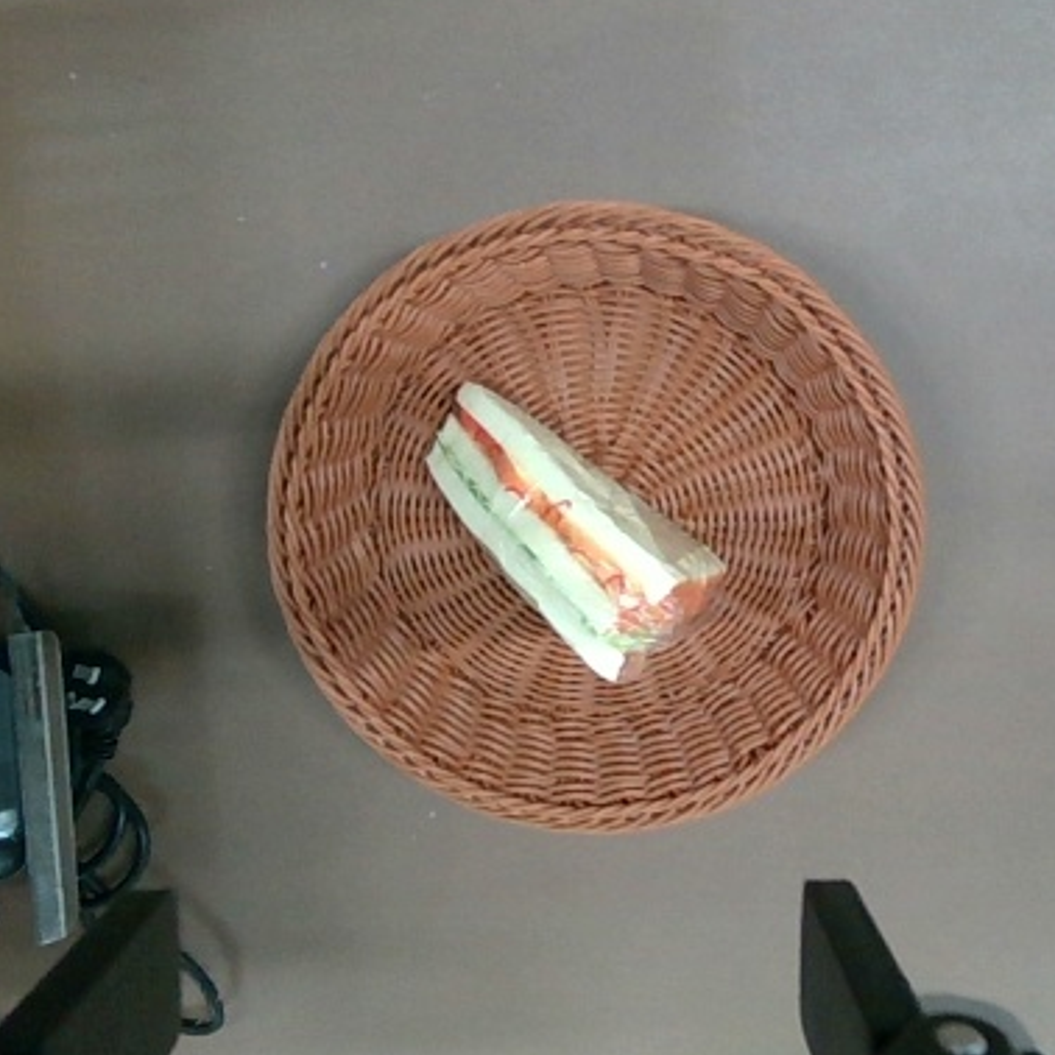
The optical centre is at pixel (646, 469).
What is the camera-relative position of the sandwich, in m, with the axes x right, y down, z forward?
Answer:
(-0.032, 0.026, 0.441)
